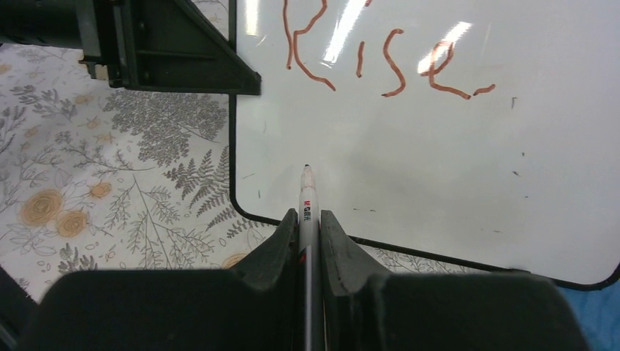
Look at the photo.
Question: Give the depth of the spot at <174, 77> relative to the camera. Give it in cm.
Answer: 21.2

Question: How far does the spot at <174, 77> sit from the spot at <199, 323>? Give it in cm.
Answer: 21.5

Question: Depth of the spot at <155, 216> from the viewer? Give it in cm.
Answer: 30.1

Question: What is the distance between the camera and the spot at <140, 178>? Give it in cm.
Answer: 32.3

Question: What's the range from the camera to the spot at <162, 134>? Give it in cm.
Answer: 35.0

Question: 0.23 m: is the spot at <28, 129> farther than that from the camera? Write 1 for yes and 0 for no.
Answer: 1

